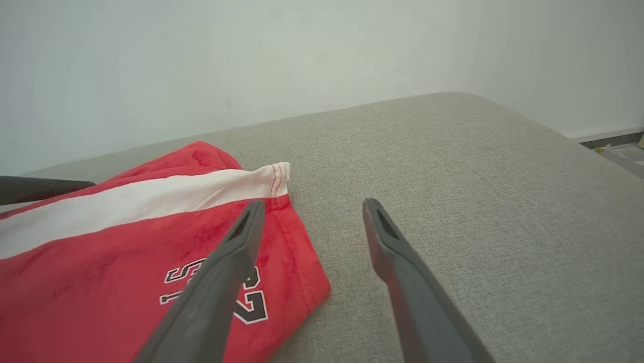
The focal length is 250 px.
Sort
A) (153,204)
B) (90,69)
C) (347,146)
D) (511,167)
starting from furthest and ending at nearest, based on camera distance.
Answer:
(90,69), (347,146), (511,167), (153,204)

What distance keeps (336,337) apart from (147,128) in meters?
0.678

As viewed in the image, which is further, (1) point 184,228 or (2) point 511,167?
(2) point 511,167

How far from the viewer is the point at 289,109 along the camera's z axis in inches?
23.61

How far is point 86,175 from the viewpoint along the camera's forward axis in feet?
1.071

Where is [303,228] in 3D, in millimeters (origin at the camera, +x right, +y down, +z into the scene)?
(-16, 22, 193)

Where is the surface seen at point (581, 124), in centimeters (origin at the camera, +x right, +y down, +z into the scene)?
(76.4, -22.6, 68.7)

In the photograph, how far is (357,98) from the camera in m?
0.598

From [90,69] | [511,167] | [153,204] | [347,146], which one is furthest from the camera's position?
[90,69]

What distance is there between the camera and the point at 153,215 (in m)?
0.190

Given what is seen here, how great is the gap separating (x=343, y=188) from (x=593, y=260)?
18.7cm

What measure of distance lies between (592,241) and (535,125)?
0.201 metres

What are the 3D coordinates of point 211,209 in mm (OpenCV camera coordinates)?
(-88, 7, 192)

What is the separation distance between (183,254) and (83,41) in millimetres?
614

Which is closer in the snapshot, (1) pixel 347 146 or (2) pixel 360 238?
(2) pixel 360 238

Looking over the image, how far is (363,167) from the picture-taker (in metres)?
0.258

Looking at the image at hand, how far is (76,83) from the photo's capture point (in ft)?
1.687

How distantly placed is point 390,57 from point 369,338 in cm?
59.2

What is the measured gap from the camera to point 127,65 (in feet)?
1.668

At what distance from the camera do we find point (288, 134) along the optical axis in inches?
13.80

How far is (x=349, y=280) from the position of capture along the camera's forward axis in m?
0.169

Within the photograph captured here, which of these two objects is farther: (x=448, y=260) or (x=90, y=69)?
(x=90, y=69)

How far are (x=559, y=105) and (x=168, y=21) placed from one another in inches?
38.78
